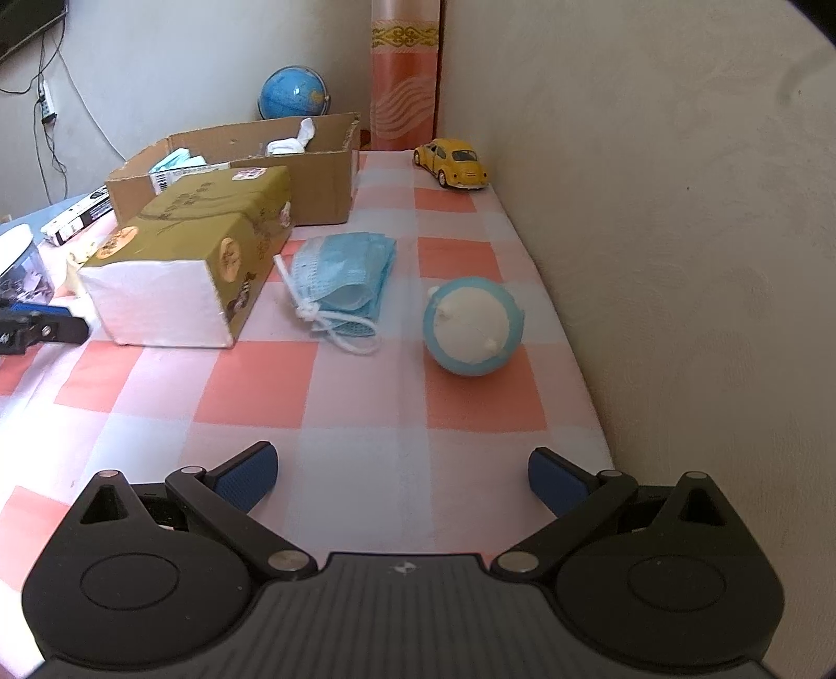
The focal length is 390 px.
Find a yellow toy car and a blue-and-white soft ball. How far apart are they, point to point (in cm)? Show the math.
Yellow toy car: pixel (454, 162), depth ≈ 35.3 cm
Blue-and-white soft ball: pixel (473, 326), depth ≈ 16.0 cm
Offset in the image plane ≈ 18.4 cm
Depth offset = 35.3 - 16.0 = 19.3 cm
Total distance = √(offset in the image plane² + depth offset²) = √(18.4² + 19.3²) = 26.7 cm
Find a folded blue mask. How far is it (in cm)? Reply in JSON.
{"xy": [344, 276], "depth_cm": 19.0}
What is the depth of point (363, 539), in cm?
13.0
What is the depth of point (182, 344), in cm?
19.5
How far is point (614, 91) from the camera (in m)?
0.15
